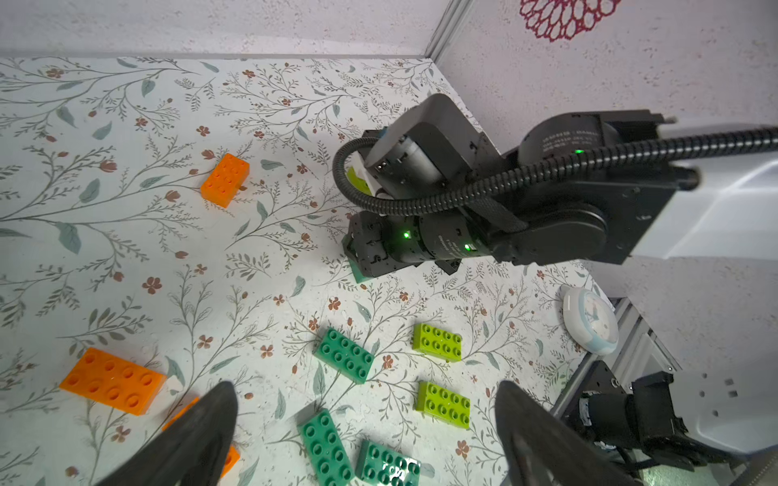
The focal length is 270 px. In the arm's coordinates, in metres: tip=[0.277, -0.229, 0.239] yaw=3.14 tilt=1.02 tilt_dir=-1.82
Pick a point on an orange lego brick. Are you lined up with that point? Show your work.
Orange lego brick: pixel (103, 378)
Going straight down, the gripper lands at: (288, 399)
Offset right in the image ≈ -0.156 m
Offset up in the image ≈ 0.015 m
Image right, in the arm's axes = (cos(yaw), sin(yaw)) = (cos(3.14), sin(3.14)) = (-1.000, 0.002)
Image up, in the arm's axes = (-sin(yaw), cos(yaw)) = (-0.002, -1.000)
Move = offset right × image right + offset up × image up = -0.156 × (-1.000, 0.002) + 0.015 × (-0.002, -1.000) = (0.156, -0.015) m
New position = tip + move = (0.277, -0.229) + (0.156, -0.015) = (0.433, -0.244) m
Length of the move = √(0.156² + (-0.015)²) = 0.157 m
Lined up (within 0.02 m)? 0.157 ≥ 0.02, so no
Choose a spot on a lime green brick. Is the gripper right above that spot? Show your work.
Lime green brick: pixel (439, 402)
Going straight down, the gripper lands at: (288, 399)
Offset right in the image ≈ 0.173 m
Offset up in the image ≈ -0.004 m
Image right, in the arm's axes = (cos(yaw), sin(yaw)) = (cos(3.14), sin(3.14)) = (-1.000, 0.002)
Image up, in the arm's axes = (-sin(yaw), cos(yaw)) = (-0.002, -1.000)
Move = offset right × image right + offset up × image up = 0.173 × (-1.000, 0.002) + (-0.004) × (-0.002, -1.000) = (-0.173, 0.004) m
New position = tip + move = (0.277, -0.229) + (-0.173, 0.004) = (0.104, -0.225) m
Length of the move = √((-0.173)² + 0.004²) = 0.173 m
Lined up (within 0.02 m)? 0.173 ≥ 0.02, so no
